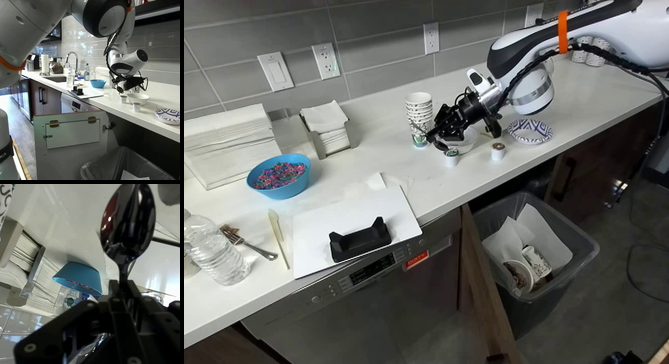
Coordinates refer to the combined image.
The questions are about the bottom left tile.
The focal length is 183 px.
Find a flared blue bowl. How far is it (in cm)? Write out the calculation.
Pixel: (82, 274)
Edge pixels: (60, 270), (101, 284)
Size in pixels = √((101 − 60)² + (284 − 270)²) = 43 px
Real size ≈ 13.4 cm
Distance = focal length × real size ÷ size in pixels = 183 × 13.4 ÷ 43 = 57.0 cm
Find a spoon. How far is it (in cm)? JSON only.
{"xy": [128, 221], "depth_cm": 13.9}
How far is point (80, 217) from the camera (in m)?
0.314
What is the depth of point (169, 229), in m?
0.264
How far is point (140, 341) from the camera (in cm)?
7.9
